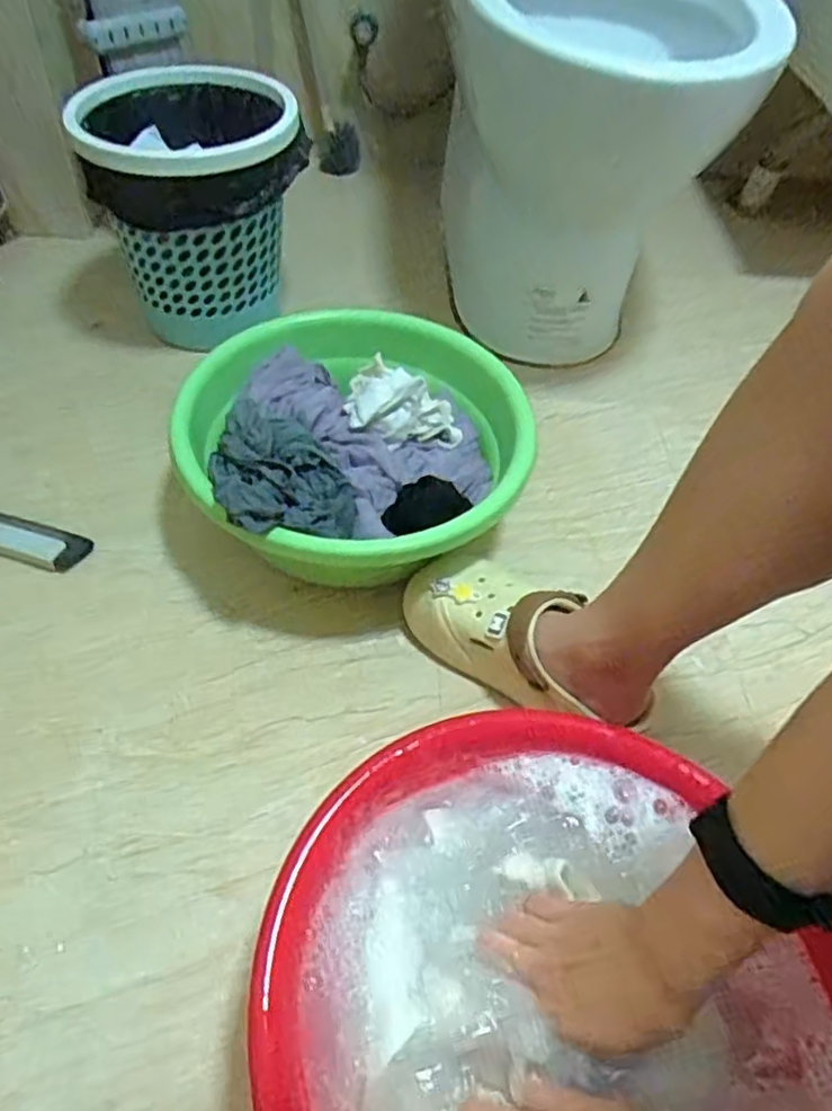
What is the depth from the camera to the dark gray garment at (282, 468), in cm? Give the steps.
Edge pixels: (210, 481), (350, 482)
Real span across the view ≈ 13.4 cm
Apparent span = √((350 - 210)² + (482 - 481)²) = 140 px
Focal length ≈ 710 px
Depth = focal length · real span / apparent span = 710 · 13.4 / 140 = 68.0 cm
